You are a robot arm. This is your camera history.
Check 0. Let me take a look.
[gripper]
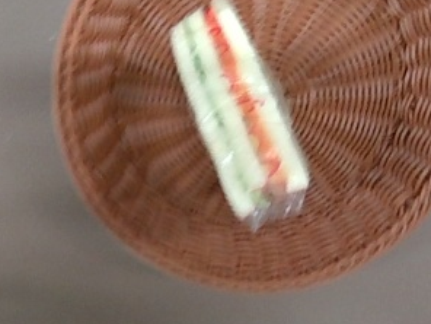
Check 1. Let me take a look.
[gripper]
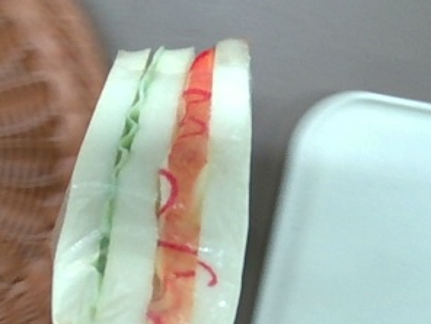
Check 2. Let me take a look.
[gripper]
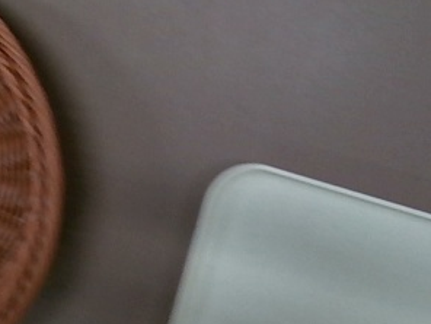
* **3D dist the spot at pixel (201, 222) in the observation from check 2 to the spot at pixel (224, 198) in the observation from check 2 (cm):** 2.3
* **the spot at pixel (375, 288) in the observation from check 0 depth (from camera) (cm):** 50.9
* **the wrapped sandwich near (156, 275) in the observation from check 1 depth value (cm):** 13.8
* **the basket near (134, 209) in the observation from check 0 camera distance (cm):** 44.1
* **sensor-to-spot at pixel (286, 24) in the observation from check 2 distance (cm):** 37.1
